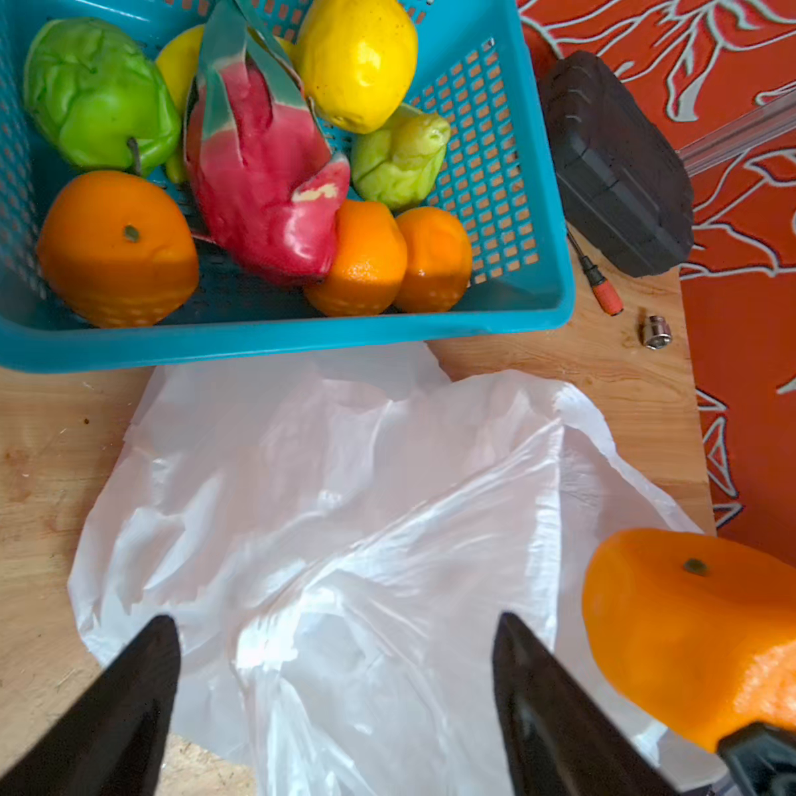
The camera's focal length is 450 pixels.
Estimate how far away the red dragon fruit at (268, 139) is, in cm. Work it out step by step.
Physical size ≈ 7.5 cm
Opposite edges: (191, 185), (312, 114)
Size in pixels = √((312 − 191)² + (185 − 114)²) = 140 px
Depth = focal length × physical size ÷ size in pixels = 450 × 7.5 ÷ 140 = 24.1 cm
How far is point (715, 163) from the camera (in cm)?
69.7
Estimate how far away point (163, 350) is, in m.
0.166
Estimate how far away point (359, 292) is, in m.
0.276
